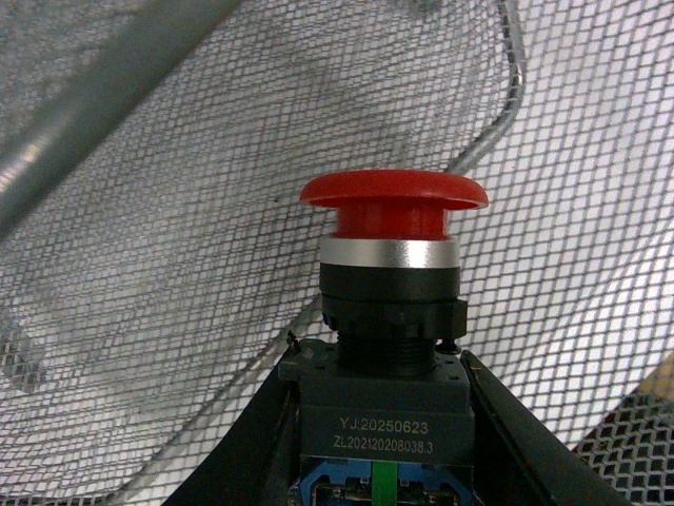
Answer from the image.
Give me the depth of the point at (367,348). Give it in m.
0.080 m
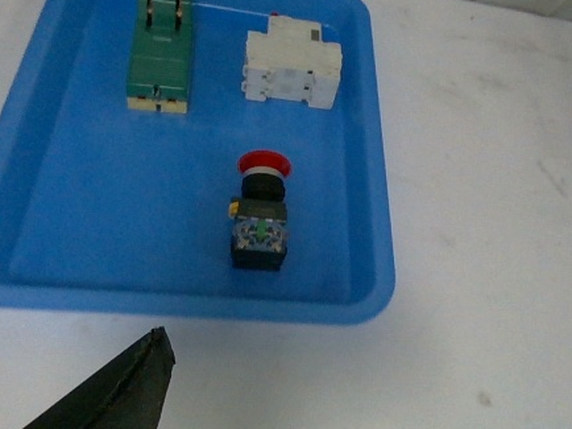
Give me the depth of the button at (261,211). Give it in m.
0.346 m
